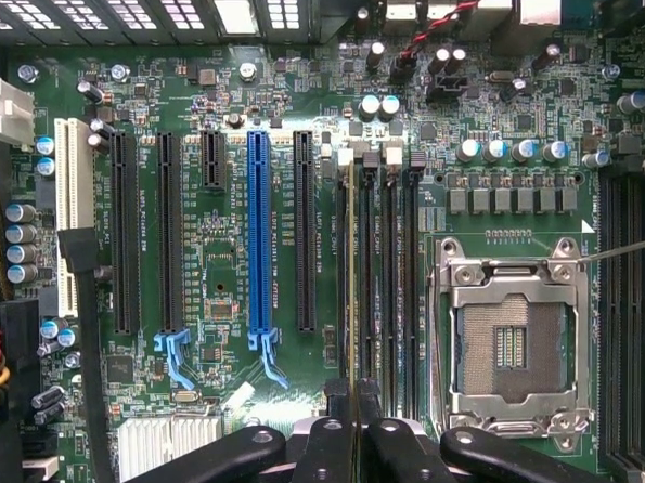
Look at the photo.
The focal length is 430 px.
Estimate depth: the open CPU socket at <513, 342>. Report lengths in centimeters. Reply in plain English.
The distance between the lens and the open CPU socket at <513, 342> is 19.6 cm.
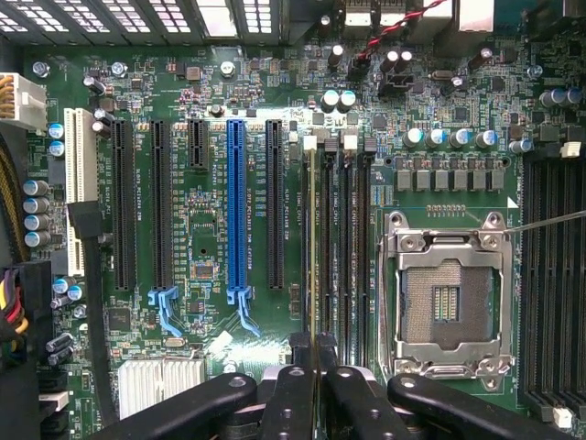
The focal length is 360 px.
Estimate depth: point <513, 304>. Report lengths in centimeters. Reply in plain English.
The distance between the lens and point <513, 304> is 20.3 cm.
